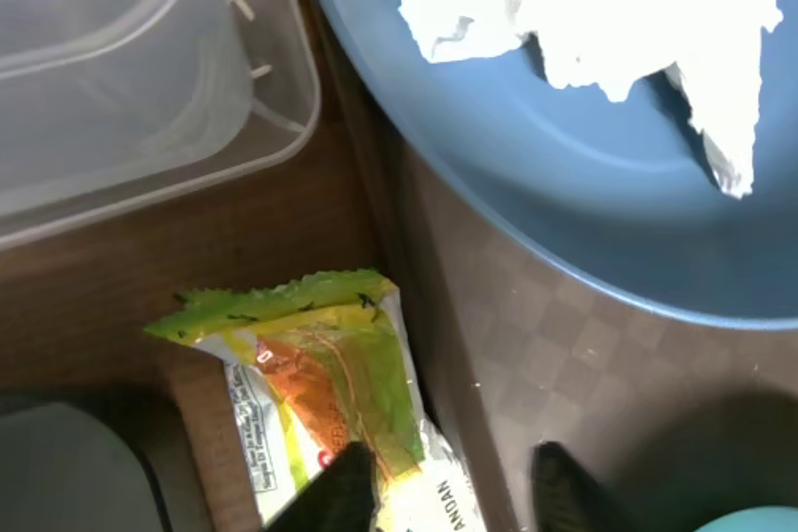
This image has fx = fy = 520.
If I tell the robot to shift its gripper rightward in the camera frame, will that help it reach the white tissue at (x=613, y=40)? yes
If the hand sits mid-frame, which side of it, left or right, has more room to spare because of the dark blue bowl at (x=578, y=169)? left
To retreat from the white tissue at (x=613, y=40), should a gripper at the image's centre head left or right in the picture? left
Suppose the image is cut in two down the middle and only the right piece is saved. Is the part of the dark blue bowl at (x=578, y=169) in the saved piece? yes
